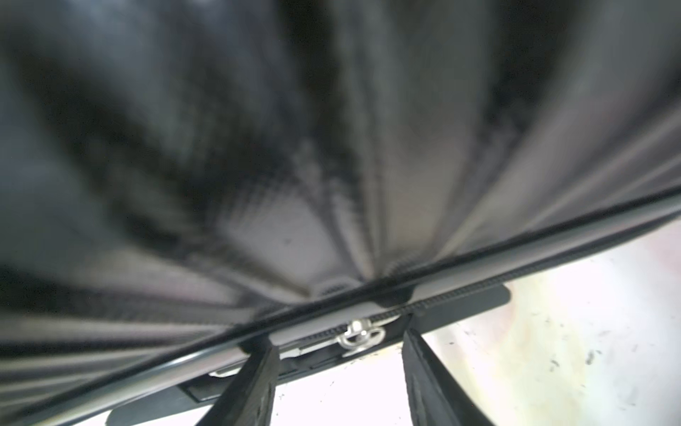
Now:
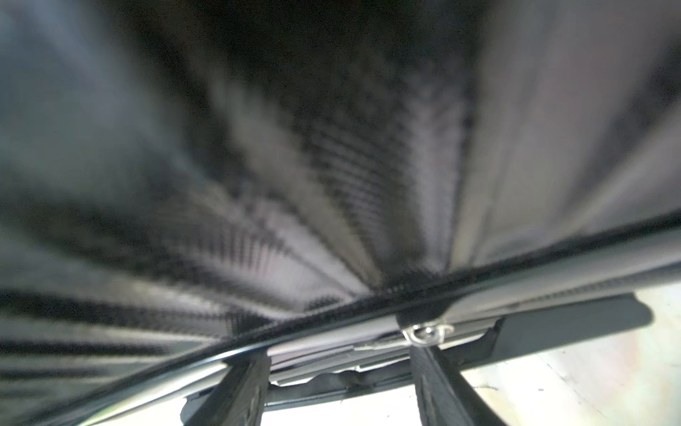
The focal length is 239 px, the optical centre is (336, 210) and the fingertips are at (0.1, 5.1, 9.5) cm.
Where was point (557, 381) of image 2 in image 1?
[463, 335]
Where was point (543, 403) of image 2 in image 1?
[452, 352]
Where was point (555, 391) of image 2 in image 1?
[461, 342]
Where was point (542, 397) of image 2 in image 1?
[452, 348]
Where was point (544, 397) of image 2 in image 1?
[454, 347]
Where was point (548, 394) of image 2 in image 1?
[456, 345]
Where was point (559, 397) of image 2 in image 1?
[464, 345]
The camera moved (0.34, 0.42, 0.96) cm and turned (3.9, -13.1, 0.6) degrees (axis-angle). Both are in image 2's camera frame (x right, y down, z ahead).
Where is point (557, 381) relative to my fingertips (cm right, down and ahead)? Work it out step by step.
Same point in image 1: (463, 335)
Lens distortion: small
With the camera's turn undone = (463, 335) rotated by (-3.9, 13.1, -0.6) degrees = (555, 379)
Shift in x = 555 - 557 = -2 px, too small to triangulate
Depth by eye: about 13.5 cm
Right of the camera: about 12.5 cm
Down from the camera: about 9.0 cm
Offset = (right, down, depth) - fingertips = (12.5, 9.0, 13.5) - (0.1, 5.1, 9.5) = (12.4, 3.9, 4.0) cm
Between the fingers? no
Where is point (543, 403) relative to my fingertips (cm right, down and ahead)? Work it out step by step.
Same point in image 1: (452, 352)
Lens distortion: small
With the camera's turn undone = (452, 352) rotated by (-3.9, 13.1, -0.6) degrees = (540, 399)
Shift in y = 399 - 403 = -4 px, too small to triangulate
Depth by eye: about 13.3 cm
Right of the camera: about 11.5 cm
Down from the camera: about 10.0 cm
Offset = (right, down, depth) - fingertips = (11.5, 10.0, 13.3) - (0.1, 5.1, 9.5) = (11.4, 4.9, 3.8) cm
Between the fingers? no
